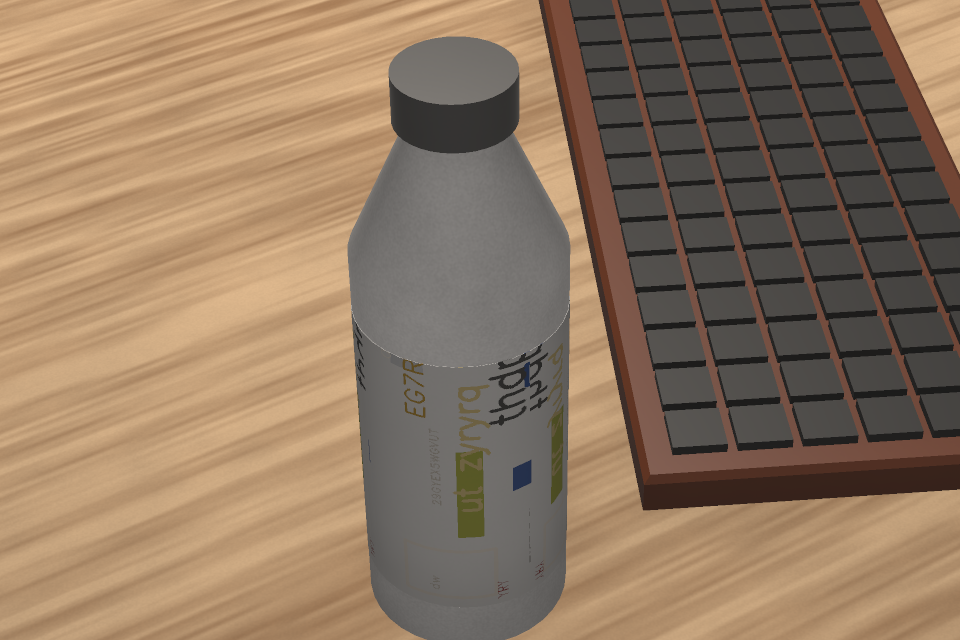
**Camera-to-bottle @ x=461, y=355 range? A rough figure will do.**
48 cm

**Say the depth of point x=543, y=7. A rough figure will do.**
79 cm

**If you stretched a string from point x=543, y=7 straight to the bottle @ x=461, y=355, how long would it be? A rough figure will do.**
34 cm

